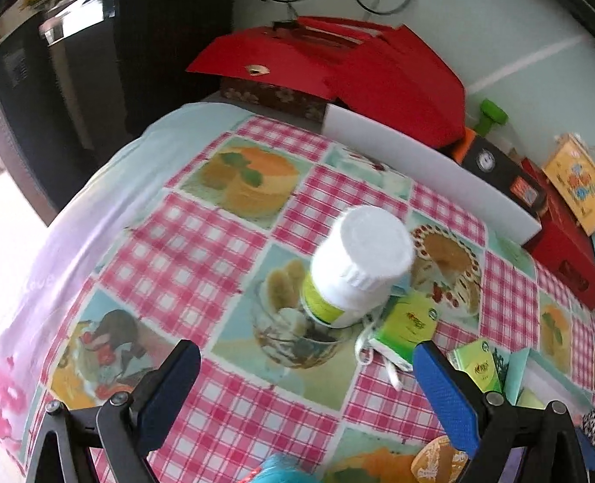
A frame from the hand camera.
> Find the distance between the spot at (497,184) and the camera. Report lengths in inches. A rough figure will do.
12 in
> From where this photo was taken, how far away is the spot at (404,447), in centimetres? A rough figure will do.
16 cm
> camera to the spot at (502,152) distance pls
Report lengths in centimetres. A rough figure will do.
29 cm
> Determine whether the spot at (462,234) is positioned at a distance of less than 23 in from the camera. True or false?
true
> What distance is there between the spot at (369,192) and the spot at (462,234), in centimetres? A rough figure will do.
13 cm
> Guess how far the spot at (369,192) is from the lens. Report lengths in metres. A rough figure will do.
0.30 m
